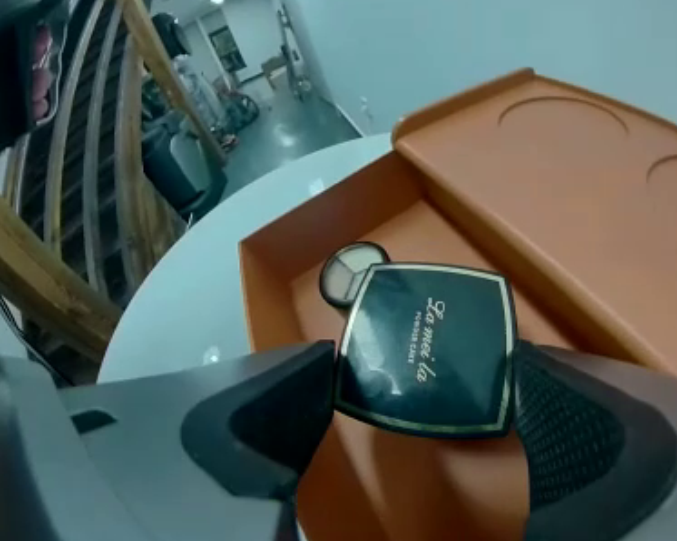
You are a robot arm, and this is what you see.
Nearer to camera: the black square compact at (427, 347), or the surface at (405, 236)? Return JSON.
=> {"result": "black square compact at (427, 347)"}
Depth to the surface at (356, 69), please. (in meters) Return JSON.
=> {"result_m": 1.025}
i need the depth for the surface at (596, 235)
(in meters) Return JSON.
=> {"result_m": 0.076}
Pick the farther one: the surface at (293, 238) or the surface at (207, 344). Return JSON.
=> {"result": "surface at (207, 344)"}
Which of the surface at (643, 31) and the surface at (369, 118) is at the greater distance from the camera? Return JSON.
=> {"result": "surface at (369, 118)"}
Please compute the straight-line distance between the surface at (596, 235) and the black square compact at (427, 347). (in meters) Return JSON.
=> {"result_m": 0.080}
